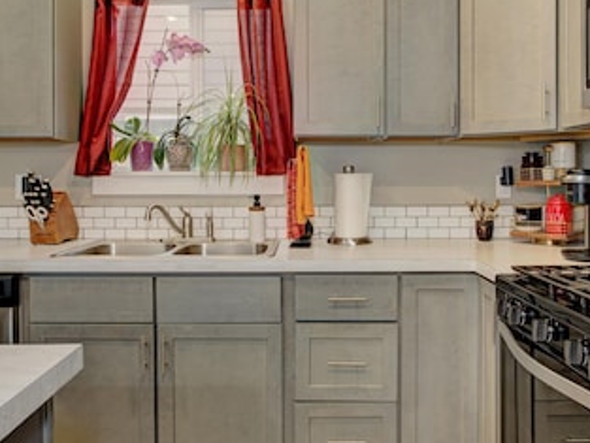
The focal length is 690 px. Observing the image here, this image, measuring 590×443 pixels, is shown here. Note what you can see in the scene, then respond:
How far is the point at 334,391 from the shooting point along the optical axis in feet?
8.25

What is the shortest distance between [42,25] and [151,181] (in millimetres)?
807

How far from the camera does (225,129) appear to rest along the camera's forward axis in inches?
119

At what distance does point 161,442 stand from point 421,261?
1142mm

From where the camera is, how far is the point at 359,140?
3010 millimetres

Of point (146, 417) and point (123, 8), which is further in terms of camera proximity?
point (123, 8)

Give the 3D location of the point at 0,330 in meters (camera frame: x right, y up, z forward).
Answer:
(-1.04, -0.39, 2.46)

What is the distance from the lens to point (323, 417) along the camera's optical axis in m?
2.53

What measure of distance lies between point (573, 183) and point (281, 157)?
1204 mm

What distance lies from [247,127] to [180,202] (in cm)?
46

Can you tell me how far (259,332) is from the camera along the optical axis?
2.50 metres

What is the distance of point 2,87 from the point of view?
2776 mm

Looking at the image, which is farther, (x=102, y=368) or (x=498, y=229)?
(x=498, y=229)

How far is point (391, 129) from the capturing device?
2788 mm

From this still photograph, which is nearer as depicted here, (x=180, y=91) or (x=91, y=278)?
(x=91, y=278)

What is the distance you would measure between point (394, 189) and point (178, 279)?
3.70 ft

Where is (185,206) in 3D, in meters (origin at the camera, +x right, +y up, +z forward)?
(-0.50, 0.07, 3.11)

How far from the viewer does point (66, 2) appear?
2.87 meters

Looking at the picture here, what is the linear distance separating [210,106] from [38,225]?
2.96 feet

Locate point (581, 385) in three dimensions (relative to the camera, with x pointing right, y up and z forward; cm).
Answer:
(60, -34, 144)

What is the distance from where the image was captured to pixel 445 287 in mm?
2492
